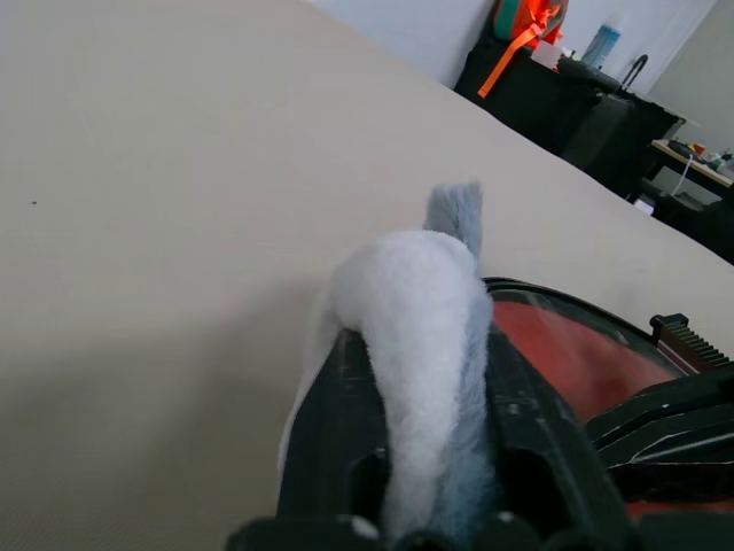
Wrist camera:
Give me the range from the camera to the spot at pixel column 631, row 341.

~20.1cm.

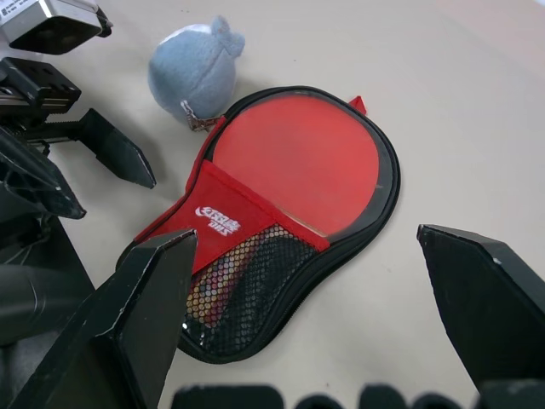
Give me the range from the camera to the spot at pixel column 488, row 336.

~7.0cm.

